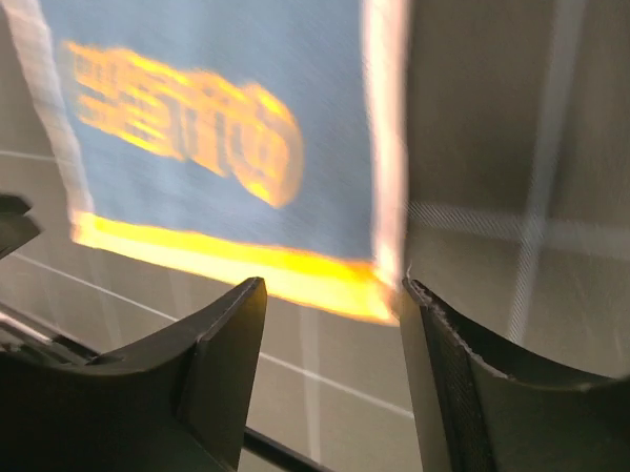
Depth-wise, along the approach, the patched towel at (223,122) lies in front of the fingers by 10.0 cm.
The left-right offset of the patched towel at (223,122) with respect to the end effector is 5.7 cm to the left.
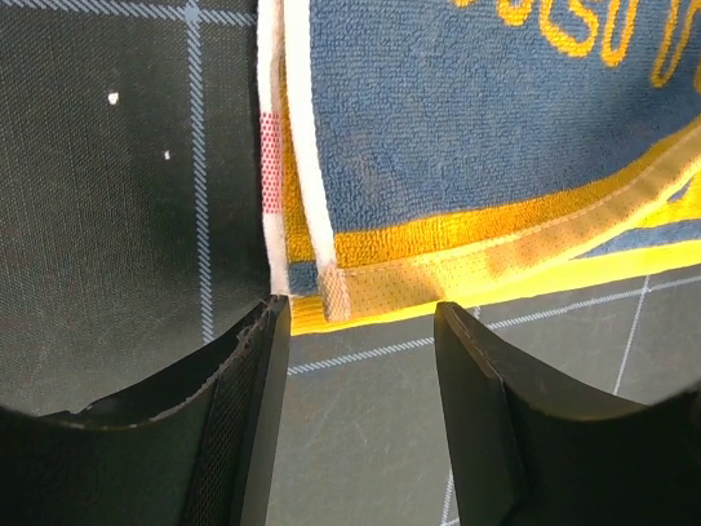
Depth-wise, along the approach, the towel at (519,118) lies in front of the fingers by 6.1 cm.
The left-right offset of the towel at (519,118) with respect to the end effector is 5.3 cm to the right.
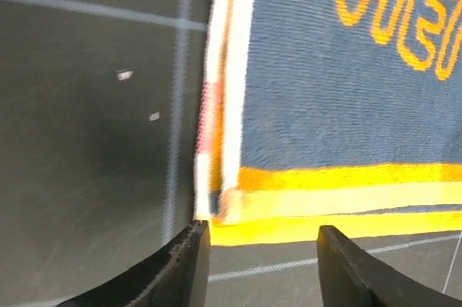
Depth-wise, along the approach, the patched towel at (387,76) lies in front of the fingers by 7.9 cm.
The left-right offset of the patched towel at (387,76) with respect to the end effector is 5.9 cm to the right.
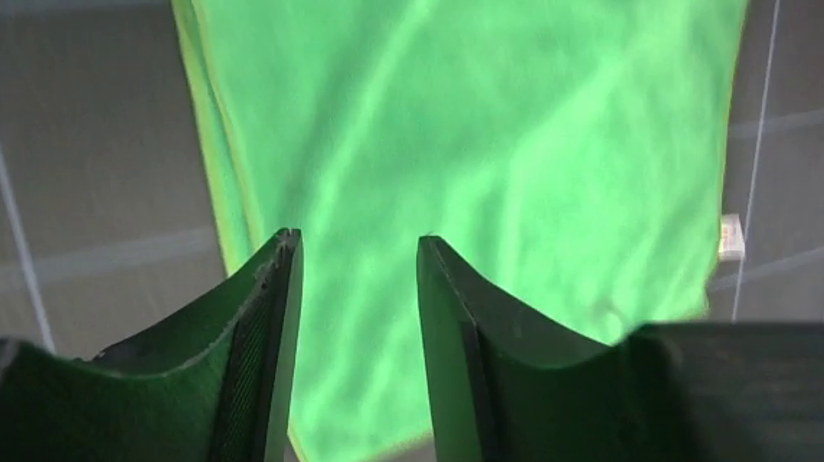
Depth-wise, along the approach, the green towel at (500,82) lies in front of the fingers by 13.6 cm.
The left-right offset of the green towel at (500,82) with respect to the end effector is 7.0 cm to the right.
